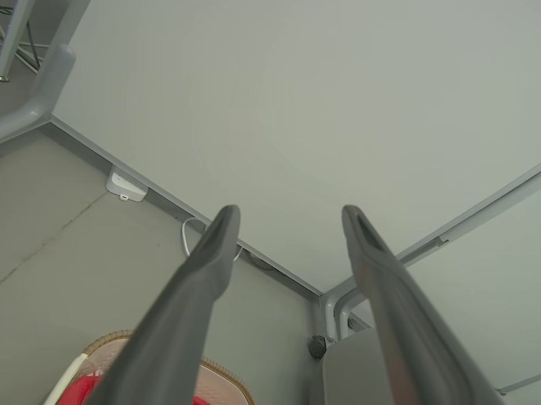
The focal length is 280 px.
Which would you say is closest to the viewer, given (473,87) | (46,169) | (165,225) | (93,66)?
(473,87)

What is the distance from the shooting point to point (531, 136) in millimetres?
575

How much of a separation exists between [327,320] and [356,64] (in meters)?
0.760

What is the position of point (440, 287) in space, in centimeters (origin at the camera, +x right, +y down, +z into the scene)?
(58.4, 29.6, 88.9)

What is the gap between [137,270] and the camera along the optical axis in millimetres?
657

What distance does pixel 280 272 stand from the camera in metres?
0.990

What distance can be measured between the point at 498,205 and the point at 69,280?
1031 mm

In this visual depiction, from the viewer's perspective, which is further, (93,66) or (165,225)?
(165,225)

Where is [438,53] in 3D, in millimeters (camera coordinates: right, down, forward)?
(339, -305, 507)

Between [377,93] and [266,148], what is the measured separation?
278 mm

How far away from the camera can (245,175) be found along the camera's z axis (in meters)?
0.707

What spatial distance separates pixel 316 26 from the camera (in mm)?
508

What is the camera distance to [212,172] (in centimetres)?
71.1

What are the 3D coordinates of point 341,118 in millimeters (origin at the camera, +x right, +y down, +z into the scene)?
(162, -191, 604)

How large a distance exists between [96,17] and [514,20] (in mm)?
816

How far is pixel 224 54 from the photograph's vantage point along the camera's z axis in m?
0.554

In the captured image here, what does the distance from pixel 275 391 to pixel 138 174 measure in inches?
25.38

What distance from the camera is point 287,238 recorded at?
0.818 meters

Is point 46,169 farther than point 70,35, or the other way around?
point 46,169

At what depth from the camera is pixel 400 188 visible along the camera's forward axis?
68.9 centimetres

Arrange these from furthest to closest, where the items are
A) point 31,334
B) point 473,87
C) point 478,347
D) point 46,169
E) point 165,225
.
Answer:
point 478,347, point 165,225, point 46,169, point 473,87, point 31,334

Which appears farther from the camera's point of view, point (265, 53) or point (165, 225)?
point (165, 225)

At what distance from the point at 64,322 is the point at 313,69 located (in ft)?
2.167
